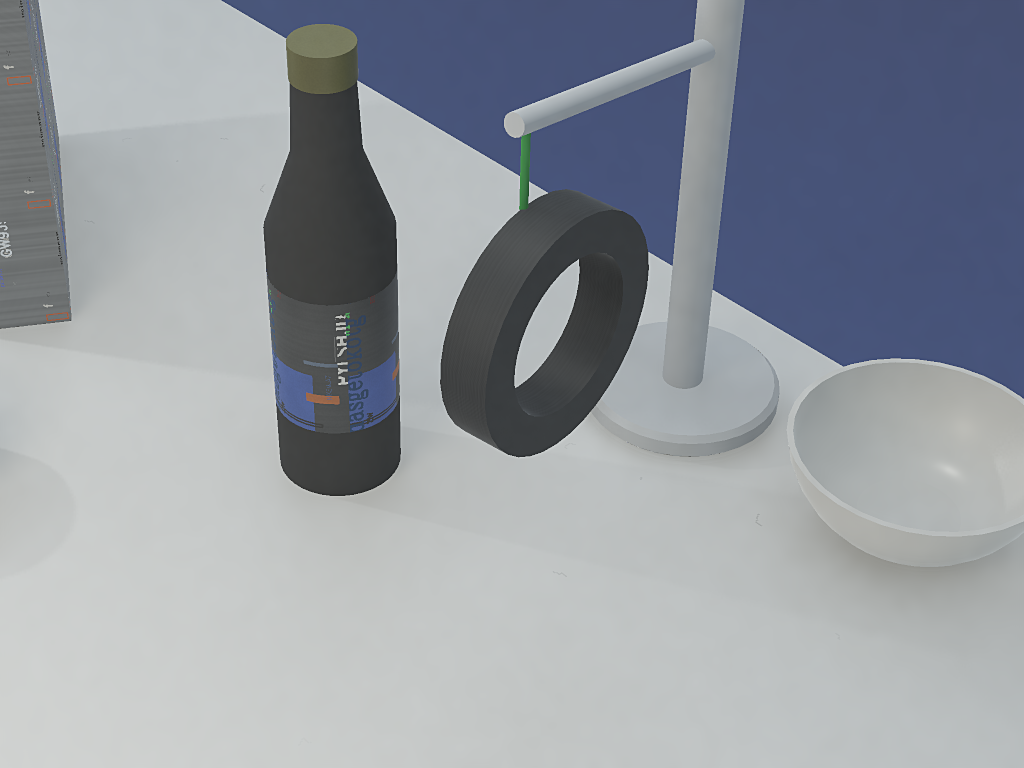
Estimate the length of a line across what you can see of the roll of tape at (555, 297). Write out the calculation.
Physical size ~ 11.0 cm
Edge pixels: (484, 440), (603, 202)
Size in the image = sqrt((603 - 484)**2 + (440 - 202)**2) = 266 px
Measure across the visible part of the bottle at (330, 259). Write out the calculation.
Physical size ~ 5.8 cm
Edge pixels: (266, 261), (396, 258)
Size in the image = sqrt((396 - 266)**2 + (261 - 258)**2) = 130 px
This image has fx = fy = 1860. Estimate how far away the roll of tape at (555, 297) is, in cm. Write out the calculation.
Depth = focal length * physical size / size in the image = 1860 * 11.0 / 266 = 76.9 cm
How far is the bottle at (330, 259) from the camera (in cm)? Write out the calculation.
Depth = focal length * physical size / size in the image = 1860 * 5.8 / 130 = 83.0 cm
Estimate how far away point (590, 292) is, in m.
0.827
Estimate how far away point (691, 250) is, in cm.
90.1
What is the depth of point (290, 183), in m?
0.814
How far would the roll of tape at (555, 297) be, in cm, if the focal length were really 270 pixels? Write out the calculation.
Depth = focal length * physical size / size in the image = 270 * 11.0 / 266 = 11.2 cm
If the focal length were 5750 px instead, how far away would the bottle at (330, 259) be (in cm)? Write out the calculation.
Depth = focal length * physical size / size in the image = 5750 * 5.8 / 130 = 256.5 cm
